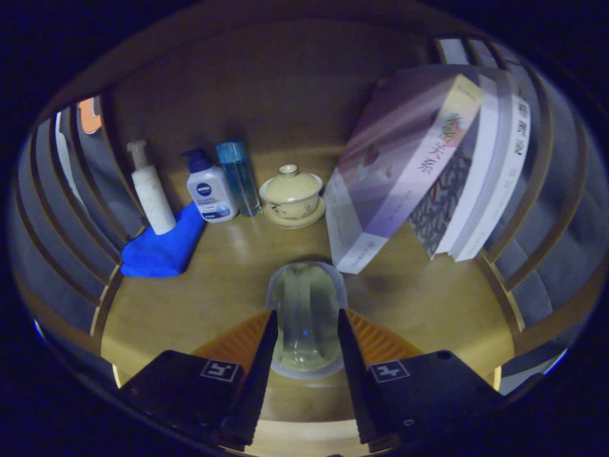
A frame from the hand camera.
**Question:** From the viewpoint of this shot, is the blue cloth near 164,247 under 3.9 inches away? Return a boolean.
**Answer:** false

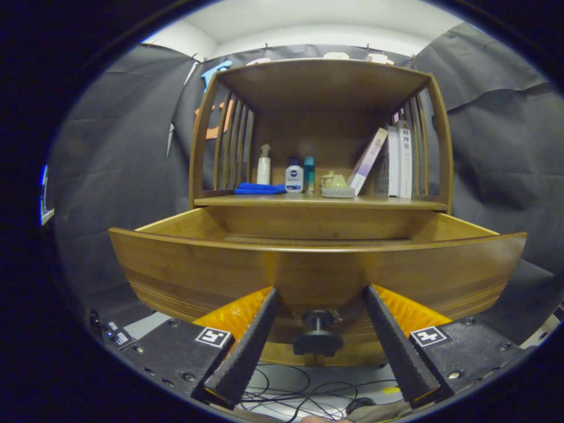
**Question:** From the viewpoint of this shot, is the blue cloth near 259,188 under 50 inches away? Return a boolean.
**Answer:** true

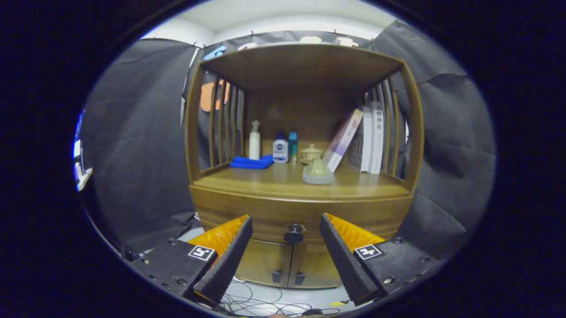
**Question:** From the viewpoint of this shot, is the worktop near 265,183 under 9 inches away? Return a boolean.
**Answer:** false

